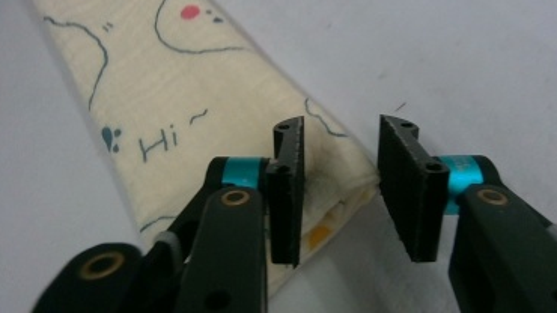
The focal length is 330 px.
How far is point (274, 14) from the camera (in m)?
0.149
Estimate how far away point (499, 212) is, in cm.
6.2
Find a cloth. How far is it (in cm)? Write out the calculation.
Location: (187, 98)
Opposite edges: (110, 151), (235, 27)
Apparent size = √((235 − 110)² + (151 − 27)²) = 176 px
Real size ≈ 6.9 cm
Distance from the camera = focal length × real size / apparent size = 330 × 6.9 / 176 = 12.9 cm
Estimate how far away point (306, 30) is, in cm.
14.1
